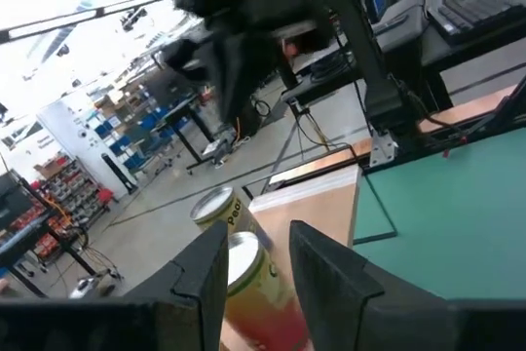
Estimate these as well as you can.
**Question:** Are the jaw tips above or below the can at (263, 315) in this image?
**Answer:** Above

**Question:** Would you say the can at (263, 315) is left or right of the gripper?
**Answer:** Right

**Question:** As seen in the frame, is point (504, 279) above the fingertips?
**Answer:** No

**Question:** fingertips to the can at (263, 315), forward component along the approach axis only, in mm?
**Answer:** 104mm

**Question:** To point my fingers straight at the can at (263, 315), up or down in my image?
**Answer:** Down

